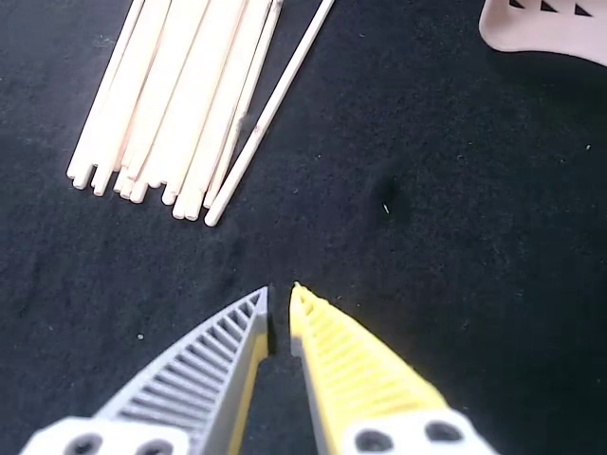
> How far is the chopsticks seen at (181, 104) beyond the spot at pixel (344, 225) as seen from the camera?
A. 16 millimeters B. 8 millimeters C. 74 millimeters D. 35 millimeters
D.
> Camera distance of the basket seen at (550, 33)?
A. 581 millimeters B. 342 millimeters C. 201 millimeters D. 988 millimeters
C.
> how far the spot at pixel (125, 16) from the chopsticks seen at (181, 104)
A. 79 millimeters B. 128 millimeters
A.
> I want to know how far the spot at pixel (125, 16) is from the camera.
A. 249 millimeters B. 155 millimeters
A.
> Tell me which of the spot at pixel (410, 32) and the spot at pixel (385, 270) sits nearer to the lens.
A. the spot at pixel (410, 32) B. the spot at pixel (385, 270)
B.
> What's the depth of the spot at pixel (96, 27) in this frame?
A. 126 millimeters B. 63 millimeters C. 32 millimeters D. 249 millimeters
D.
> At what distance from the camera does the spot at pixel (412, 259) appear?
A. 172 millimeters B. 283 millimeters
A.
